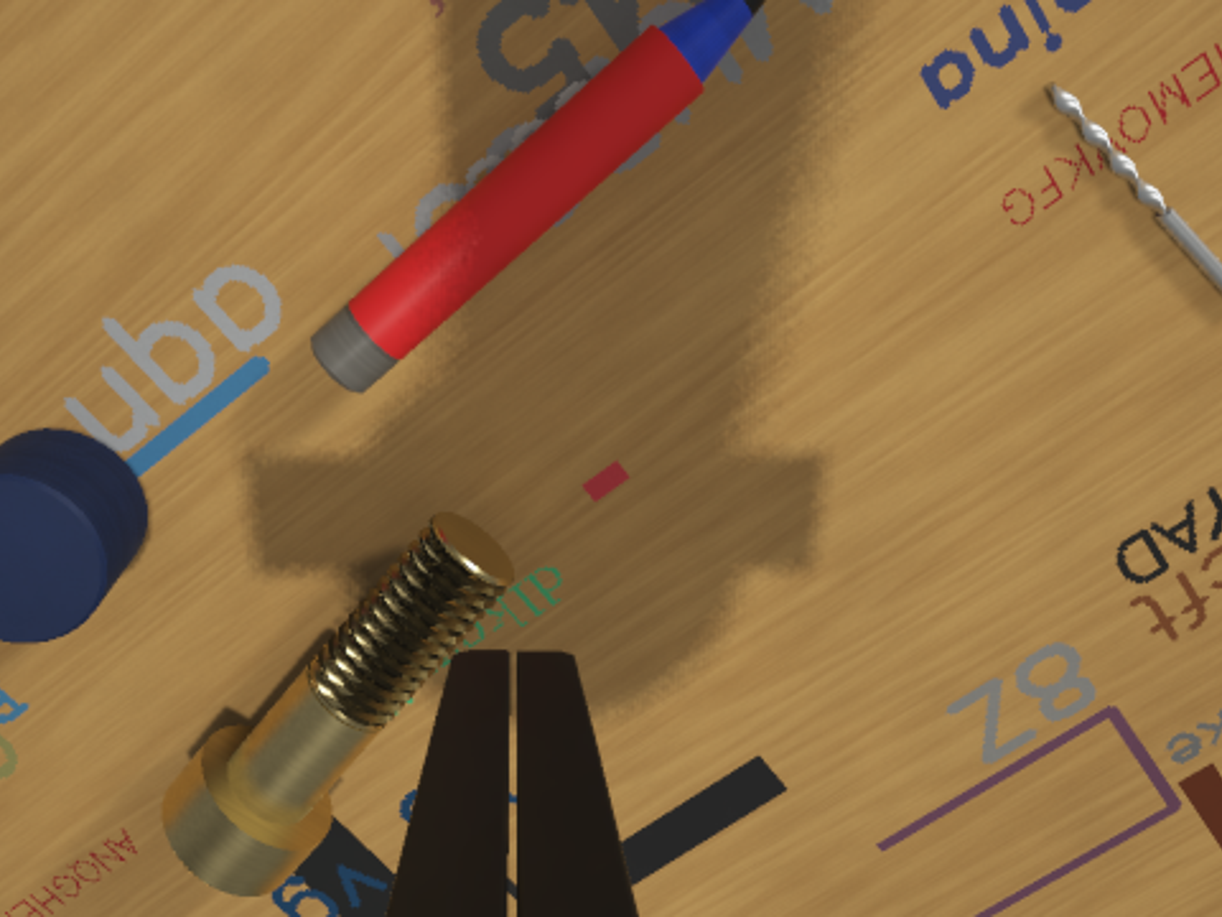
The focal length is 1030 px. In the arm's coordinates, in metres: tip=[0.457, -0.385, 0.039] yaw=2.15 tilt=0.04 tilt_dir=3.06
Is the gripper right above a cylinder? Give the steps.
Cylinder: at (31, 536)
Spot straight below the gripper: (503, 443)
Error right in the picture: about -0.082 m
Error up in the picture: about -0.007 m
Picture right, in the arm's axes = (cos(yaw), sin(yaw)) = (cos(2.15), sin(2.15)) = (-0.547, 0.837)
Picture up, in the arm's axes = (-sin(yaw), cos(yaw)) = (-0.837, -0.547)
Move = error right * picture right + error up * picture up = -0.082 * (-0.547, 0.837) + (-0.007) * (-0.837, -0.547) = (0.051, -0.065) m
New position = tip + move = (0.457, -0.385) + (0.051, -0.065) = (0.508, -0.450) m
Distance to move = sqrt(0.051^2 + (-0.065)^2) = 0.083 m
Lined up (within 0.02 m)? 0.083 >= 0.02, so no
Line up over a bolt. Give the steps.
Bolt: at (329, 714)
Spot straight below the gripper: (503, 443)
Error right in the picture: about -0.033 m
Error up in the picture: about -0.044 m
Picture right, in the arm's axes = (cos(yaw), sin(yaw)) = (cos(2.15), sin(2.15)) = (-0.547, 0.837)
Picture up, in the arm's axes = (-sin(yaw), cos(yaw)) = (-0.837, -0.547)
Move = error right * picture right + error up * picture up = -0.033 * (-0.547, 0.837) + (-0.044) * (-0.837, -0.547) = (0.055, -0.004) m
New position = tip + move = (0.457, -0.385) + (0.055, -0.004) = (0.512, -0.389) m
Distance to move = sqrt(0.055^2 + (-0.004)^2) = 0.055 m
Lined up already (within 0.02 m)? 0.055 >= 0.02, so no
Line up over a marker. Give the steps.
Marker: at (528, 192)
Spot straight below the gripper: (503, 443)
Error right in the picture: about 0.004 m
Error up in the picture: about 0.050 m
Picture right, in the arm's axes = (cos(yaw), sin(yaw)) = (cos(2.15), sin(2.15)) = (-0.547, 0.837)
Picture up, in the arm's axes = (-sin(yaw), cos(yaw)) = (-0.837, -0.547)
Move = error right * picture right + error up * picture up = 0.004 * (-0.547, 0.837) + 0.050 * (-0.837, -0.547) = (-0.044, -0.024) m
New position = tip + move = (0.457, -0.385) + (-0.044, -0.024) = (0.413, -0.409) m
Distance to move = sqrt((-0.044)^2 + (-0.024)^2) = 0.050 m
Lined up already (within 0.02 m)? 0.050 >= 0.02, so no
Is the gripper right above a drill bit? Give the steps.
Drill bit: at (1154, 202)
Spot straight below the gripper: (503, 443)
Error right in the picture: about 0.118 m
Error up in the picture: about 0.047 m
Picture right, in the arm's axes = (cos(yaw), sin(yaw)) = (cos(2.15), sin(2.15)) = (-0.547, 0.837)
Picture up, in the arm's axes = (-sin(yaw), cos(yaw)) = (-0.837, -0.547)
Move = error right * picture right + error up * picture up = 0.118 * (-0.547, 0.837) + 0.047 * (-0.837, -0.547) = (-0.104, 0.073) m
New position = tip + move = (0.457, -0.385) + (-0.104, 0.073) = (0.353, -0.312) m
Distance to move = sqrt((-0.104)^2 + 0.073^2) = 0.127 m
Lined up (within 0.02 m)? 0.127 >= 0.02, so no
